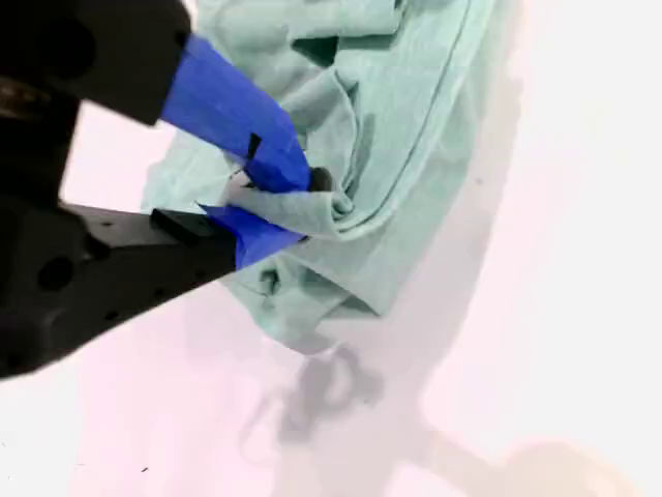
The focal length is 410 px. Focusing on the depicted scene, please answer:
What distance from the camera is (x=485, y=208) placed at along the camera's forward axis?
0.133m

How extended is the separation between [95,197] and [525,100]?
309 mm

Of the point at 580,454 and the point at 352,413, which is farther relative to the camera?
the point at 352,413

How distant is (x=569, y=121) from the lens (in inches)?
4.65

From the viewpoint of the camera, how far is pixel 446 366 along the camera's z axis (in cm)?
14.1

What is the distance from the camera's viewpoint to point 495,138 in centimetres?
13.0

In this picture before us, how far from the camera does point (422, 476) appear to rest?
146 mm

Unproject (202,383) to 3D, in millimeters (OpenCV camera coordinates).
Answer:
(-73, 71, 223)

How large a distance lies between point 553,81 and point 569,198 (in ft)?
0.117

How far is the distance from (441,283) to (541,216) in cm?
3.9

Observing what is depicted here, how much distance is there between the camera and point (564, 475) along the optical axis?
0.390 feet

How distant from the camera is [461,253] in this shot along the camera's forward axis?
0.451 feet

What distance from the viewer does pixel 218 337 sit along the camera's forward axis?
21.6 centimetres

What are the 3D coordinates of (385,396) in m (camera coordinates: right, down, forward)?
(0.020, 0.054, 0.156)

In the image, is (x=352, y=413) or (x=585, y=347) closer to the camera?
(x=585, y=347)

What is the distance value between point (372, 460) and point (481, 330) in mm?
70

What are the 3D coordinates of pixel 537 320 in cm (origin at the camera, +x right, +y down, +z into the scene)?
(6.2, 2.0, 12.3)

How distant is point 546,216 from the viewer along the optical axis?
0.400 ft

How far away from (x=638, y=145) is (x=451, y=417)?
10.0cm
